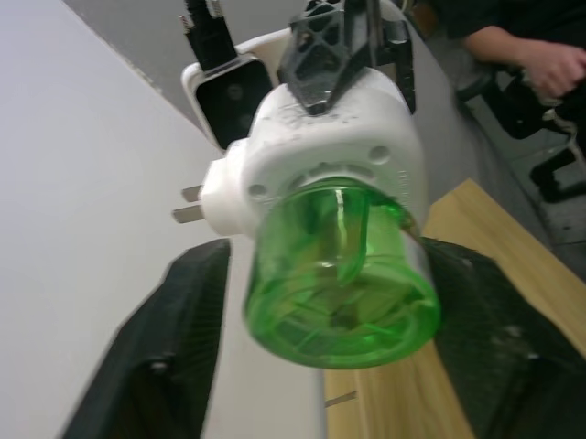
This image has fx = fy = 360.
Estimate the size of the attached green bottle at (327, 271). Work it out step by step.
Physical span ≈ 4.6 cm
Edges: (297, 192), (364, 368)
Span in the image = √((364 − 297)² + (368 − 192)²) = 188 px
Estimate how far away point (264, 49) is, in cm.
18.1
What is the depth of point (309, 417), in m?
0.424
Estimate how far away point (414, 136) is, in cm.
9.4
